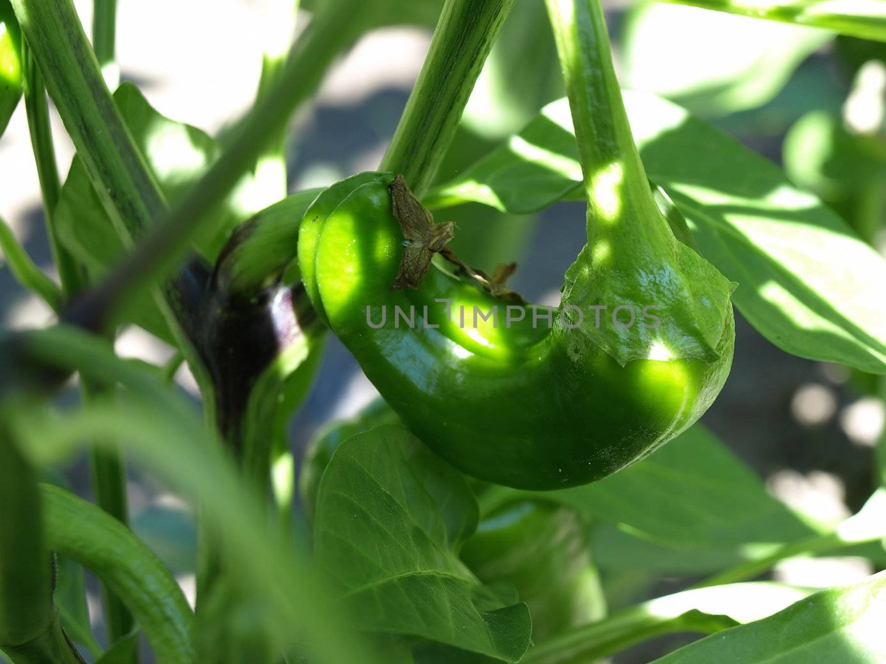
How far does the camera sit from the plant stem @ (90, 388)? No need to be exact. Approx. 13 inches
Kindly provide the distance between the plant stem @ (90, 388) and the spot at pixel (172, 170). No need to be exact. Approx. 2 inches
What's the straight distance from the out-of-focus leaf @ (745, 240) over to the green pepper @ (540, 563)? No need to be exact. Approx. 4 inches
the depth at the out-of-focus leaf @ (745, 240)? No need to be exact. Approx. 13 inches
dist the spot at pixel (585, 379) to the spot at pixel (246, 249)? No need to be exact. Approx. 3 inches
I'm trying to tell which is farther from the camera, the spot at pixel (246, 249) or the spot at pixel (701, 521). The spot at pixel (701, 521)
Which sits further from the lens, the green pepper @ (540, 563) or the spot at pixel (172, 170)? The green pepper @ (540, 563)
